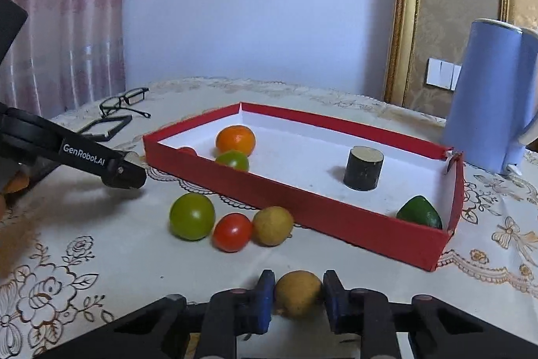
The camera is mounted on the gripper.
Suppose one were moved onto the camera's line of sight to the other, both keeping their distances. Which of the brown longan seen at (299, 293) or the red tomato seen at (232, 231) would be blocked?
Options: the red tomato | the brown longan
the red tomato
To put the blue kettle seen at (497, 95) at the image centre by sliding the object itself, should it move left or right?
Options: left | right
left
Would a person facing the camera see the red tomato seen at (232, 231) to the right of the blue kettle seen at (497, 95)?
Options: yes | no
yes
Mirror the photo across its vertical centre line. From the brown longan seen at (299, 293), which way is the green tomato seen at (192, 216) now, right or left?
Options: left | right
right
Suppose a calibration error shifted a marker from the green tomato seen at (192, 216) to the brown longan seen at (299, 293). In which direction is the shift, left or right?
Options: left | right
right
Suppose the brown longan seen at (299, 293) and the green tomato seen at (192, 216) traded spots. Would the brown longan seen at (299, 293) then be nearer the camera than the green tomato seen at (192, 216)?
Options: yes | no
no
